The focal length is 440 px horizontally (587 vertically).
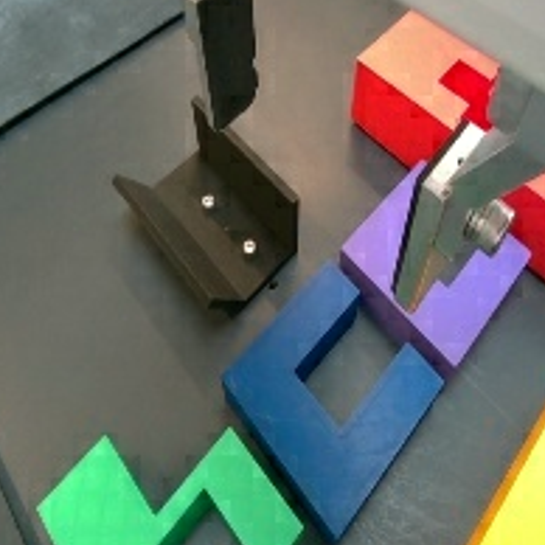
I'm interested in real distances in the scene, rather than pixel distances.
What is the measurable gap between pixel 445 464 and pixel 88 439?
0.764 ft

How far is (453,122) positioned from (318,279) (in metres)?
0.146

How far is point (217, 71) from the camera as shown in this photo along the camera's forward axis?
0.533ft

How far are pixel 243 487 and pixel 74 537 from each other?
0.091 metres

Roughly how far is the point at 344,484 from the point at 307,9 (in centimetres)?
40.7

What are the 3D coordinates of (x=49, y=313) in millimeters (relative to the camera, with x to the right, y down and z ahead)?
(-168, 23, 334)

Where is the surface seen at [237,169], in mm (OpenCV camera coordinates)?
(-28, -62, 353)

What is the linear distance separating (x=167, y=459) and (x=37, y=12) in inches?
13.79

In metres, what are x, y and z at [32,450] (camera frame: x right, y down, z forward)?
(-0.156, 0.087, 0.289)

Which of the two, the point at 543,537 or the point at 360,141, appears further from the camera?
the point at 360,141

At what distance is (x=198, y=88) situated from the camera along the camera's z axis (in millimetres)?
444

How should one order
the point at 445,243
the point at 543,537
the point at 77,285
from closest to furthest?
the point at 445,243 < the point at 543,537 < the point at 77,285

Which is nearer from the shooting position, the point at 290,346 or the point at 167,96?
the point at 290,346

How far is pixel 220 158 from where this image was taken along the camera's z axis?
0.369 metres

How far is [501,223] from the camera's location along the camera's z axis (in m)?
0.117

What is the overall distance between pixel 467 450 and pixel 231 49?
0.780 ft

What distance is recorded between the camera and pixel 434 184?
4.37 inches

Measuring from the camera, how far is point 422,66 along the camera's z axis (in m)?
0.368

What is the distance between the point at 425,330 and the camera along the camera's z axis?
28.5 cm

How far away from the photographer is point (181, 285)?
1.125ft

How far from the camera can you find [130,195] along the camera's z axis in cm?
33.3

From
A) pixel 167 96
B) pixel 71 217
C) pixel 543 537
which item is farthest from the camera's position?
pixel 167 96

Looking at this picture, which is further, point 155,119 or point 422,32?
point 155,119
